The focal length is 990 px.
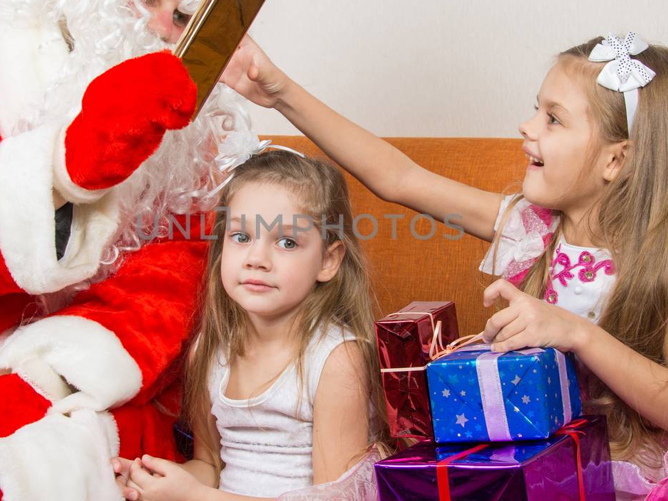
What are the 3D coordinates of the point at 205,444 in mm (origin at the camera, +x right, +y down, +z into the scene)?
(-223, 337, 1731)

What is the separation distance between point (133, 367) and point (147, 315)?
11cm

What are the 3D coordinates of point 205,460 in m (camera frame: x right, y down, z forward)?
(-0.22, 0.37, 1.73)

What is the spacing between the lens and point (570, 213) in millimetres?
1621

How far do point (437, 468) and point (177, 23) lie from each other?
1023 mm

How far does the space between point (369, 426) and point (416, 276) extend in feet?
1.56

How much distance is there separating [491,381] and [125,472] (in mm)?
600

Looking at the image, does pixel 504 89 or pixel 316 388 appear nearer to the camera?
pixel 316 388

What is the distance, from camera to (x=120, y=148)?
56.6 inches

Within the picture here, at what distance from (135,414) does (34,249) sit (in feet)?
1.06

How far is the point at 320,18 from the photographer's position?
265 cm

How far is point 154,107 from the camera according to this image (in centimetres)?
141

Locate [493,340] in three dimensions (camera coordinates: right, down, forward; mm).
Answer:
(219, 123, 1383)

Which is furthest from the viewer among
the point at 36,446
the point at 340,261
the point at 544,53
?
the point at 544,53

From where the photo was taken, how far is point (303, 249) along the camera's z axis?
1.60m

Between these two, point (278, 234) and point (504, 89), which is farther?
point (504, 89)

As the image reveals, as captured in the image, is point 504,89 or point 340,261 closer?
point 340,261

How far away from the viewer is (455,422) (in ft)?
4.19

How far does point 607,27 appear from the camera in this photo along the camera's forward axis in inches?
90.8

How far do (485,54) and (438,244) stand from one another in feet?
2.15

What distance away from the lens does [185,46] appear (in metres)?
1.45

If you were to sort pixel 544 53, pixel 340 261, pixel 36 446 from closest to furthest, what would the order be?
pixel 36 446
pixel 340 261
pixel 544 53

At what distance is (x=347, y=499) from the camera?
146 centimetres
